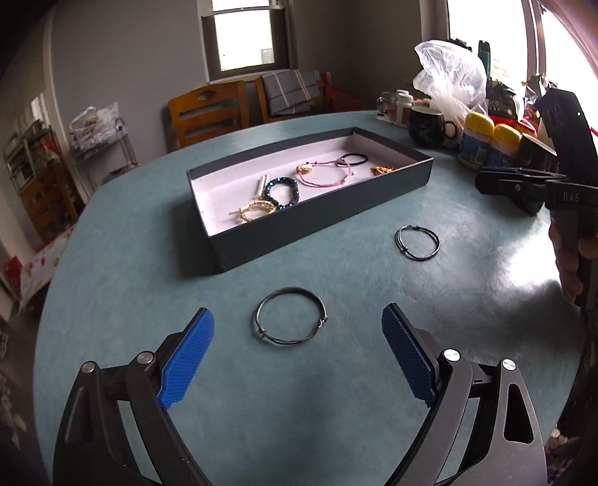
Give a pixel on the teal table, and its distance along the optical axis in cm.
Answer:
[112,299], 17.7 cm

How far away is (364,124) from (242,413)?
2.079 ft

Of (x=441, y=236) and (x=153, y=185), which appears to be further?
(x=153, y=185)

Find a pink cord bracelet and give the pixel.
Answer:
[329, 176]

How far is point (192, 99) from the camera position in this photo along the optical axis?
0.932 meters

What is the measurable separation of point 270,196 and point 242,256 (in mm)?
108

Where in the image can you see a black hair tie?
[355,160]

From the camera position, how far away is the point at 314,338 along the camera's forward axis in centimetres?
14.8

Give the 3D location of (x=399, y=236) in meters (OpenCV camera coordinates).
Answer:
(0.099, -0.010, 0.213)

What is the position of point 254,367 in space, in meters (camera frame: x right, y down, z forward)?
(-0.030, 0.079, 0.134)

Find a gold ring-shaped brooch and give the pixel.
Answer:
(256, 210)

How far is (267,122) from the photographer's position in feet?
3.517

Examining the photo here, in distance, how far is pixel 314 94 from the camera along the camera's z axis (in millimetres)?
1045

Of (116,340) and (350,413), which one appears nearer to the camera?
(350,413)

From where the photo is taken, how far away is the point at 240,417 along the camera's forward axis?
10.9 centimetres

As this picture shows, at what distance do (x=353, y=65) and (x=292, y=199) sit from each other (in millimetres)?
1436

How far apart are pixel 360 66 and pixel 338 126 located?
102.0 centimetres

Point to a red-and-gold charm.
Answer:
[381,169]

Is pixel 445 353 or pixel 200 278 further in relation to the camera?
pixel 200 278

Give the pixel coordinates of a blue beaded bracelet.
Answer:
(283, 191)

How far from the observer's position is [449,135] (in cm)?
38.0

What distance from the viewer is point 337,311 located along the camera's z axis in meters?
0.162

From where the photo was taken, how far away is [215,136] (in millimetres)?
1096
